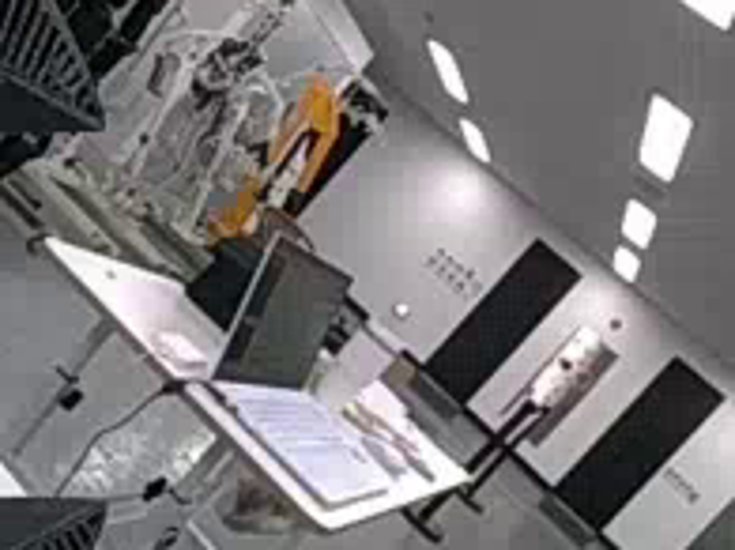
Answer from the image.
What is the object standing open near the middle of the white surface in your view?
It is an open laptop with a dark screen.
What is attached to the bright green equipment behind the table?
The equipment behind the table isn't bright green; its brightly coloured part is orange.
I need to know: is point (401,5) nearer the camera than point (684,416) is?
Yep.
depth from camera for the opened laptop @ (284,318)
Answer in metres.
1.27 m.
If you measured straight from point (167,371) to the opened laptop @ (284,318) with a ruler, what would you get, in metres?
0.24 m.
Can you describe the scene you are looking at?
The view is tilted and shows an indoor room with a white table holding an open laptop and some other items. Behind it are an orange piece of equipment and a pale wall with tall dark panels. Bright rectangular lights are set in the grey ceiling.
